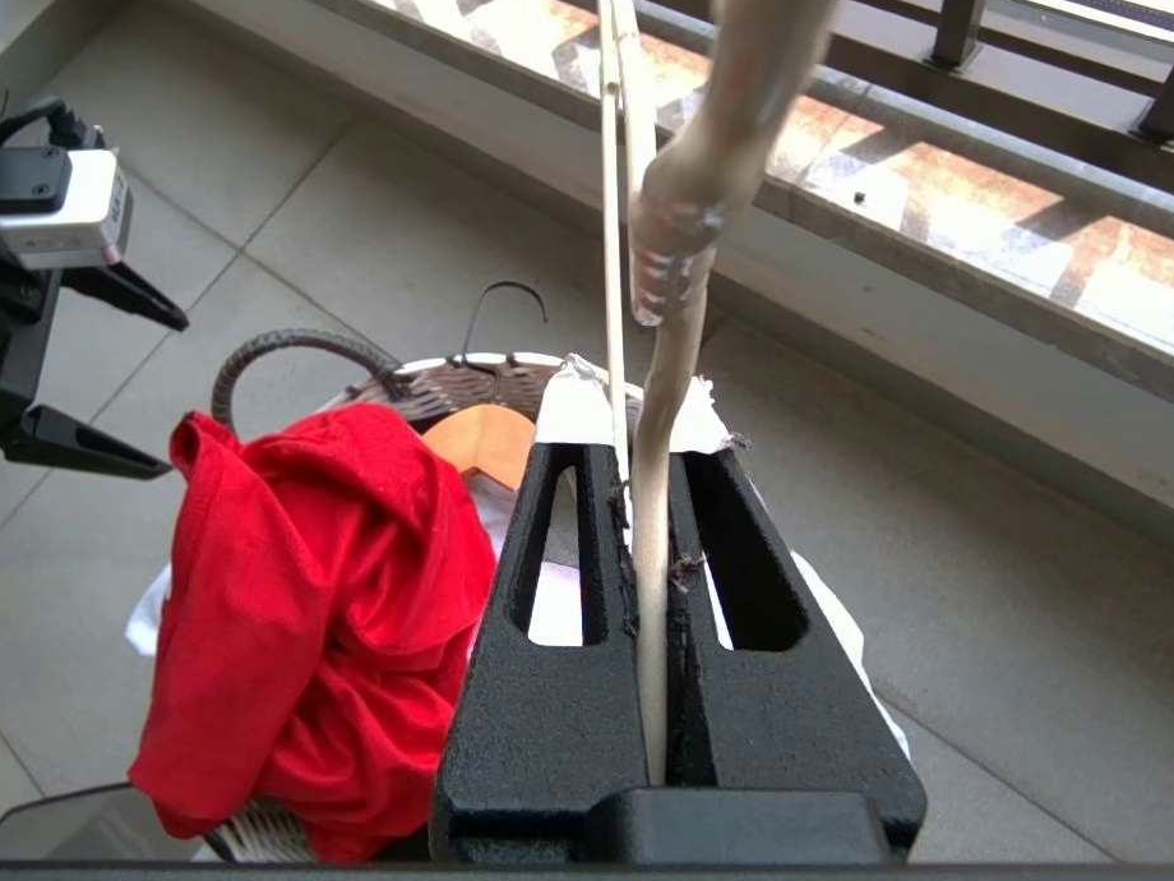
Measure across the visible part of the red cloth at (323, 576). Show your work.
Physical size ~ 20.8 cm
Edge pixels: (294, 810), (345, 409)
Apparent size = sqrt((345 - 294)**2 + (810 - 409)**2) = 404 px
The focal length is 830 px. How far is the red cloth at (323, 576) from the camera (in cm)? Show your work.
Depth = focal length * physical size / apparent size = 830 * 20.8 / 404 = 42.7 cm
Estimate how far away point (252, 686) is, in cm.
40.8
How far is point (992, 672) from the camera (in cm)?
70.3
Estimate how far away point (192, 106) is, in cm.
125.5
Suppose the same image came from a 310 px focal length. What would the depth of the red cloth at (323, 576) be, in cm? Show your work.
Depth = focal length * physical size / apparent size = 310 * 20.8 / 404 = 16.0 cm
